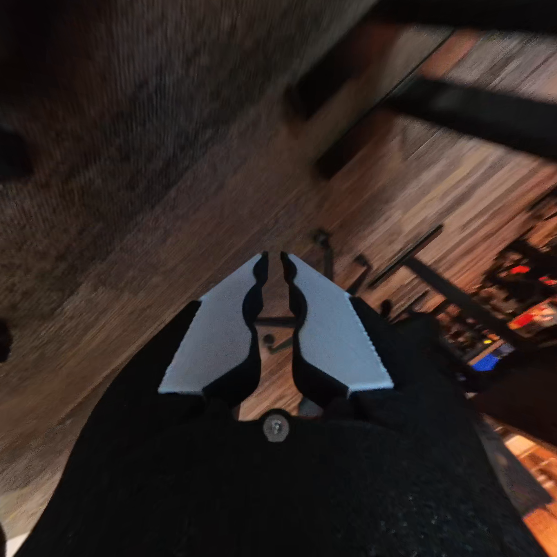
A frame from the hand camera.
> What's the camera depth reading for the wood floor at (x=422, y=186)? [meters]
1.007m.
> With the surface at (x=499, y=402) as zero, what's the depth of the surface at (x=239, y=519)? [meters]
-0.647m.
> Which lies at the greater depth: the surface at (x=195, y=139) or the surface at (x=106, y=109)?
The surface at (x=195, y=139).
